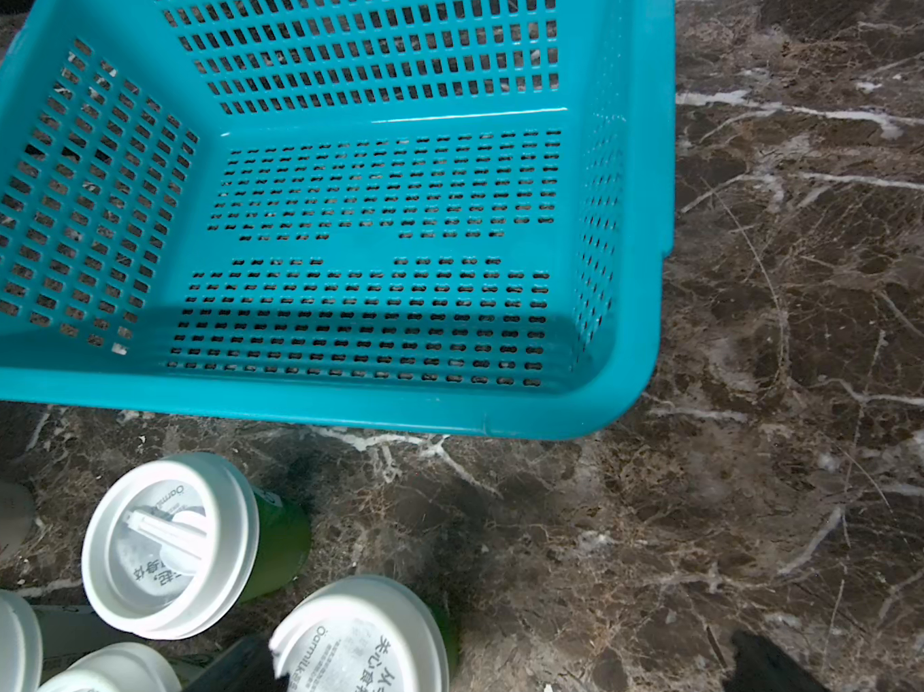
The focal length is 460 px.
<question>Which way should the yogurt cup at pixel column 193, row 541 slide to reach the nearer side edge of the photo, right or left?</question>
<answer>left</answer>
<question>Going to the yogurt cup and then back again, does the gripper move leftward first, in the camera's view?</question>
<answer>yes</answer>
